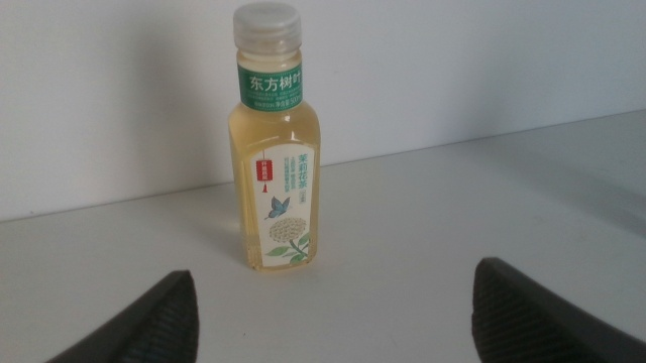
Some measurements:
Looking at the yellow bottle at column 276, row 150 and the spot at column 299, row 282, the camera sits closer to the yellow bottle at column 276, row 150.
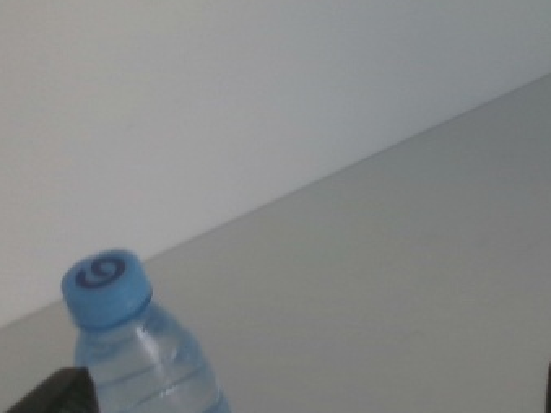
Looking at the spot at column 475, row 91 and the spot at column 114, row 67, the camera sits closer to the spot at column 114, row 67.
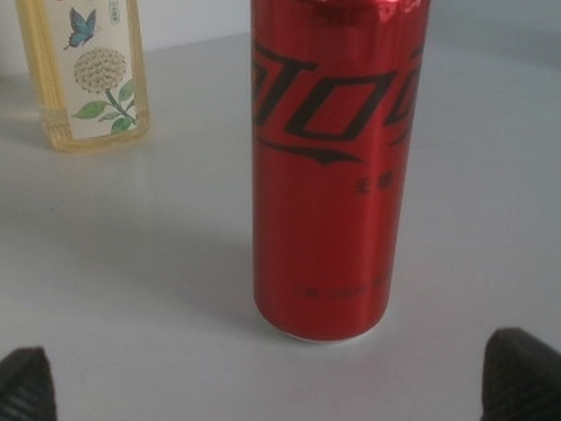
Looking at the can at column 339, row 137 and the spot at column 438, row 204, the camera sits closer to the can at column 339, row 137.
